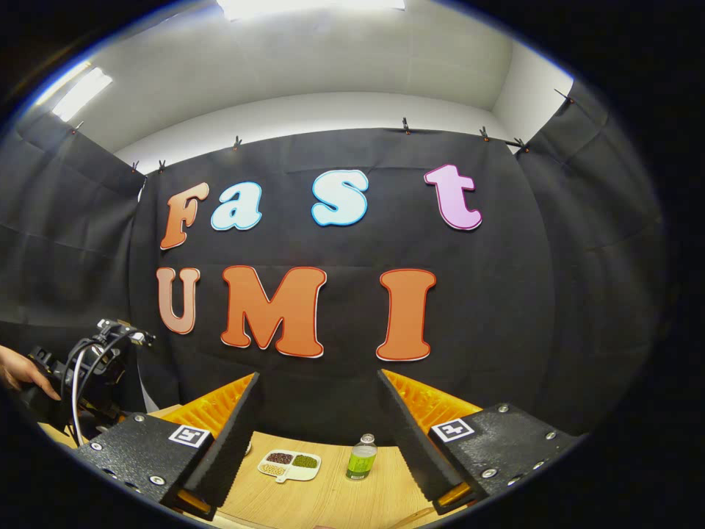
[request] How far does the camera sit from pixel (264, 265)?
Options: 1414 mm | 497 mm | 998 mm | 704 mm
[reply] 704 mm
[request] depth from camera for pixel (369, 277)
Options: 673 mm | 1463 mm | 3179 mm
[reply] 673 mm
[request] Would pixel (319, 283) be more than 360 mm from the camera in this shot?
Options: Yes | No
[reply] Yes
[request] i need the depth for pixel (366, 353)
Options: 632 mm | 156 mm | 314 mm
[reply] 632 mm
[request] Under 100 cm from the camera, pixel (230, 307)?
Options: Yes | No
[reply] Yes
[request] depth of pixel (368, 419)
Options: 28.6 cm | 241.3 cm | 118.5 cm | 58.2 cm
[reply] 58.2 cm
